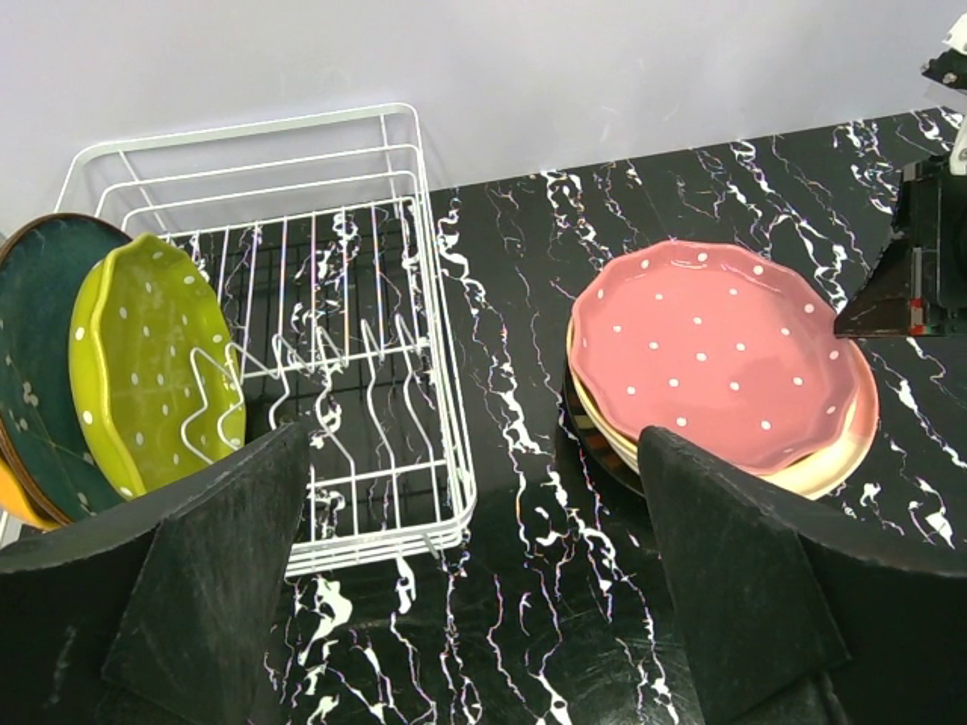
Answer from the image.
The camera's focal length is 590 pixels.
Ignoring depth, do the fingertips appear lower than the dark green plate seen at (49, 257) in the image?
yes
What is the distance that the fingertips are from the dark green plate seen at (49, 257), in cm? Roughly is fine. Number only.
33
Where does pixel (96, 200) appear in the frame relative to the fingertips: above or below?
above
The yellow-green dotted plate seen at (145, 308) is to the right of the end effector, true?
no
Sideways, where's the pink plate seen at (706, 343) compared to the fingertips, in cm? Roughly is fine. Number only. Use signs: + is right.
+16
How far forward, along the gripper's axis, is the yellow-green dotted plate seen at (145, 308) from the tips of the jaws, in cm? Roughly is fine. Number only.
19
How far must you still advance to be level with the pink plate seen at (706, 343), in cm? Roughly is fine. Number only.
21
